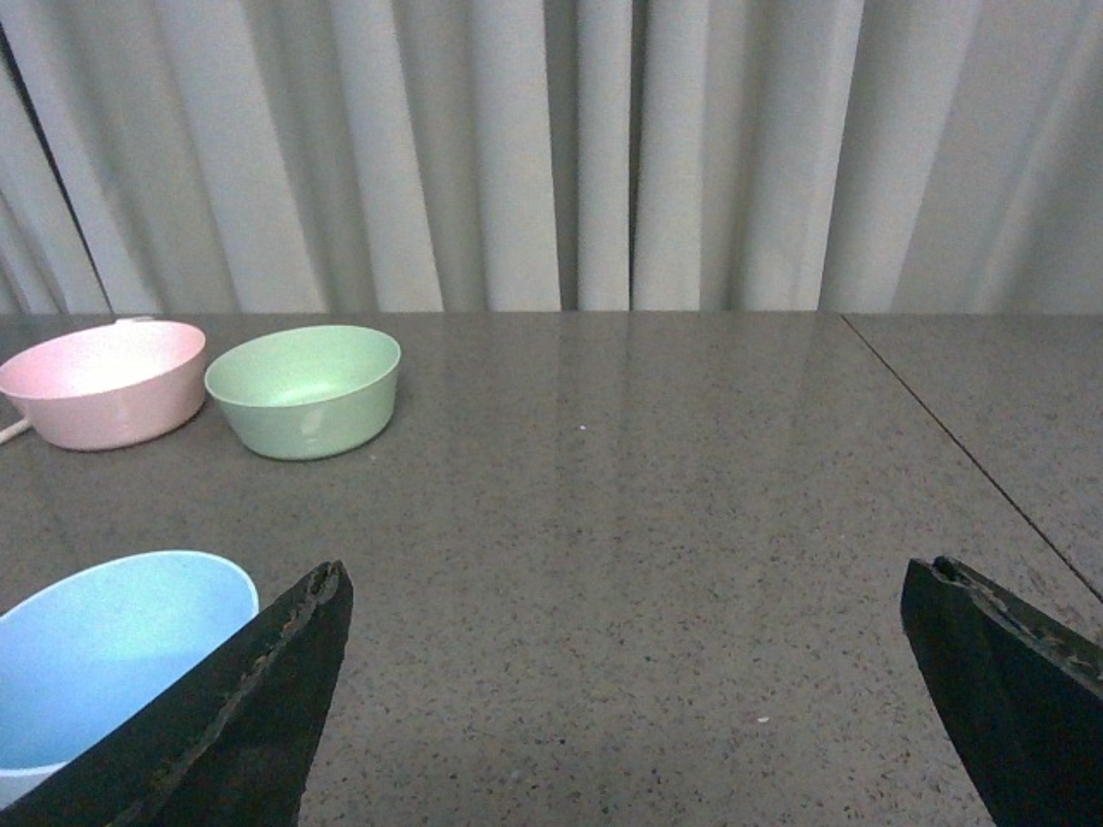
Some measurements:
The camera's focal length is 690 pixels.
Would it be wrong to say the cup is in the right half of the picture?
Yes.
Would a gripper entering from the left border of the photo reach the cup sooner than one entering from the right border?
Yes.
